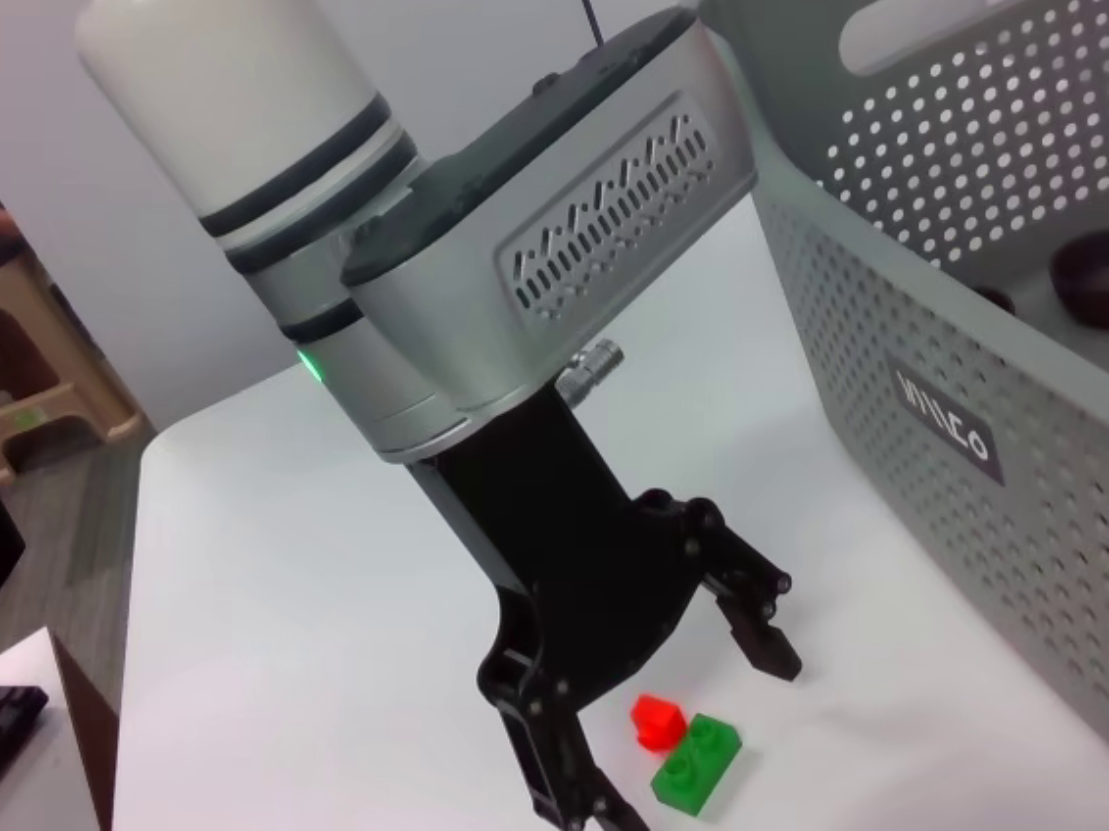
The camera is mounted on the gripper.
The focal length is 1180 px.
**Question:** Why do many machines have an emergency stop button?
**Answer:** It lets someone shut the machine down quickly if something goes wrong.

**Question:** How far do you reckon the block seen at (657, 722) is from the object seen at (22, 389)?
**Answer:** Estimated: 2.49 m.

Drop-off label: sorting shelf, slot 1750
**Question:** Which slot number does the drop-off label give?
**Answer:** Slot 1750

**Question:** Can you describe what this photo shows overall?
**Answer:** A white and silver robot arm with a black gripper reaches down over a white surface. Near the gripper's fingers are a small red piece and a green toy brick, and a gray perforated basket stands on the right.

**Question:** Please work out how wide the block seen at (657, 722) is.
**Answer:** Something like 0.02 m.

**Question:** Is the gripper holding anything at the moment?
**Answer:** No, its fingers are open and nothing is held between them.

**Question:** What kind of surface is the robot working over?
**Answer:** A smooth white tabletop

